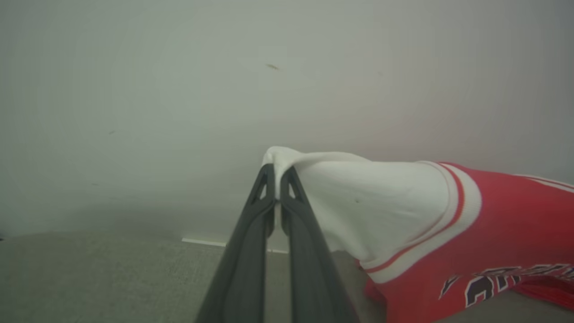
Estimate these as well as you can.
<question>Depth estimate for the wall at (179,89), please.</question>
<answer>About 0.269 m.</answer>
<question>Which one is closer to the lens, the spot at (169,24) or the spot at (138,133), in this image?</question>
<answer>The spot at (169,24).</answer>
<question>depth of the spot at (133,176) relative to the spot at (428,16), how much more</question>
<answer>About 0.144 m.</answer>
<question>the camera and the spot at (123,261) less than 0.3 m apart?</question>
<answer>Yep.</answer>
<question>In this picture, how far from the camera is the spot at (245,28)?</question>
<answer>About 0.229 m.</answer>
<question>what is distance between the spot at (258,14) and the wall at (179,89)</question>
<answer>About 0.130 m.</answer>
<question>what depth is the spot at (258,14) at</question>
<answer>About 0.221 m.</answer>
